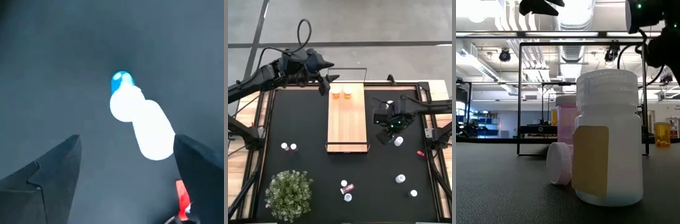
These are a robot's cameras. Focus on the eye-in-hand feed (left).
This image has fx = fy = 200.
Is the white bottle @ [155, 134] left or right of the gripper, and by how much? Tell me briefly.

Approximately 0.9 inches right.

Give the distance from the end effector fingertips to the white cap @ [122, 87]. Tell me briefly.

Around 3.2 inches to the white cap @ [122, 87].

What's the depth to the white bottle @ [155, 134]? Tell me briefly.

Around 6.3 inches.

